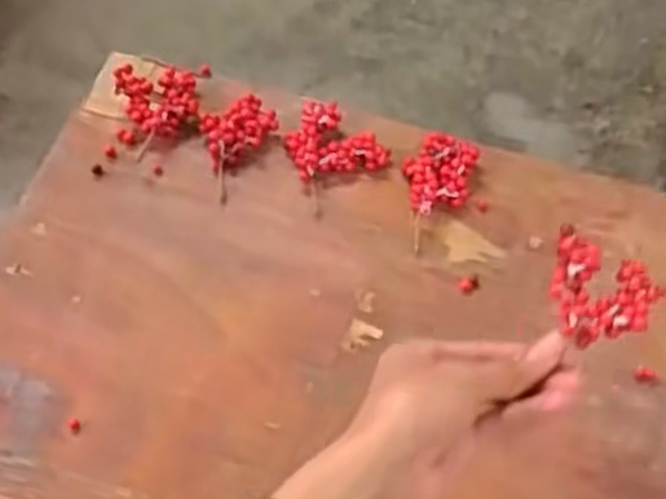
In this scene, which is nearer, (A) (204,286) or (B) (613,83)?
(A) (204,286)

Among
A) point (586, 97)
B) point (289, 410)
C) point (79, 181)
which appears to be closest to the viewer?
point (289, 410)

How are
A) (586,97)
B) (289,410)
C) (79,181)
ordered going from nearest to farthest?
(289,410) < (79,181) < (586,97)

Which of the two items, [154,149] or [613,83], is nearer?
[154,149]

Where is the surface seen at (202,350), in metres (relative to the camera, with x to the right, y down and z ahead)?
(-0.084, 0.065, 0.562)

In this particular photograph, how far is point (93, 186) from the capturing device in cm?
62.7

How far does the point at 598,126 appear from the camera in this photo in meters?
1.25

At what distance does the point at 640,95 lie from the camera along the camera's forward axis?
1281 mm

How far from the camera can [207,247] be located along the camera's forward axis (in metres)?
0.60

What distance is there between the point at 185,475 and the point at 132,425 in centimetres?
4.6

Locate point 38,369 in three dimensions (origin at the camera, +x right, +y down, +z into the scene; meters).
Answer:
(-0.190, 0.077, 0.561)

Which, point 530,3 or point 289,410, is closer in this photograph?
point 289,410

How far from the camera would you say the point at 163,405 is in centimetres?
54.5

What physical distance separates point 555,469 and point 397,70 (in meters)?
0.88

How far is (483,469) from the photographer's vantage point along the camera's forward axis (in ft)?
1.71

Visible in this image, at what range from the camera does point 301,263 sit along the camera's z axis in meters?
0.59

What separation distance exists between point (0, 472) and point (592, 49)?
1.08m

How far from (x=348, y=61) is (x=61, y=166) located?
75.3 centimetres

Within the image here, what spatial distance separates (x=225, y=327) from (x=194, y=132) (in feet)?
0.52

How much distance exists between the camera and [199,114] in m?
0.64

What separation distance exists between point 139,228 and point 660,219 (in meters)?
0.36

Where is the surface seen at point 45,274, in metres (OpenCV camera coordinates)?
(-0.197, 0.017, 0.596)

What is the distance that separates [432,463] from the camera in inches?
15.78
